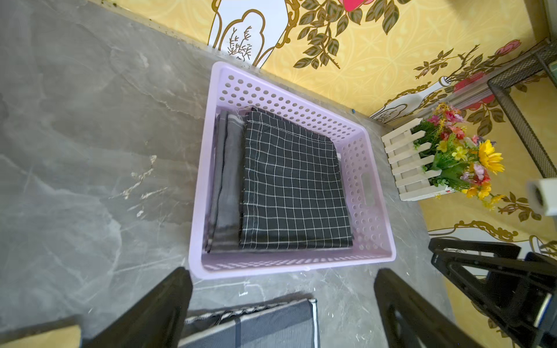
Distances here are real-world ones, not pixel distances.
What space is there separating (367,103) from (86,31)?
0.660 metres

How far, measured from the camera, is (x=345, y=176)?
452 millimetres

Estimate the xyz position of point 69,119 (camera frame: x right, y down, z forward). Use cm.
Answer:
(-24.6, -5.4, 22.6)

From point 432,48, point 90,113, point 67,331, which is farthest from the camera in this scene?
point 432,48

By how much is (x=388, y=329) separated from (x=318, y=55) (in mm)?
484

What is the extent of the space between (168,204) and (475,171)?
0.648 m

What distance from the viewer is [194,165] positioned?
285 millimetres

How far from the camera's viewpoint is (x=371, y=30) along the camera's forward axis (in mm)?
412

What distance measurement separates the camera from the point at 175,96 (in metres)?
0.306

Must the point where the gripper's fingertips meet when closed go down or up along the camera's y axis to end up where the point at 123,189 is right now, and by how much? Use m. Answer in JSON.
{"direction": "up", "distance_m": 0.027}

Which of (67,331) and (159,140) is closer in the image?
(67,331)

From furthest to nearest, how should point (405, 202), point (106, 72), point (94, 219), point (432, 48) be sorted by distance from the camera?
point (405, 202)
point (432, 48)
point (106, 72)
point (94, 219)

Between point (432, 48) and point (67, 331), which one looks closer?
point (67, 331)

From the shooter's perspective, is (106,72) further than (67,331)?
Yes

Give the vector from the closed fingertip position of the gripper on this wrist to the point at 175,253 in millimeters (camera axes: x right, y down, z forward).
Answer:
(-129, 47, 144)

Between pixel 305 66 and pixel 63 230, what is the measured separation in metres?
0.493

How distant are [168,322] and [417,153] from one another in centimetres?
65.2

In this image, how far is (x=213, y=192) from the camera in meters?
0.270

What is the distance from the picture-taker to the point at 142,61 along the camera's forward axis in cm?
29.5

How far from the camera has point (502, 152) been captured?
1.807ft

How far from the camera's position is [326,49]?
0.440 metres

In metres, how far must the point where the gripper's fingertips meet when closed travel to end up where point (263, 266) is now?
0.131

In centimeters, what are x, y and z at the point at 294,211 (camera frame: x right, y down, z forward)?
(2.3, 6.4, 31.2)

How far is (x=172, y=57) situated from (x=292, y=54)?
24.9cm

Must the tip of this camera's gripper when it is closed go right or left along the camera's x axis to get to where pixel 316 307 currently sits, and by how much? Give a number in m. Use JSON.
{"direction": "right", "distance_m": 0.058}

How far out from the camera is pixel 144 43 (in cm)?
30.7

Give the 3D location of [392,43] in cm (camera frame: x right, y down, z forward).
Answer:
(25.9, -26.9, 44.7)
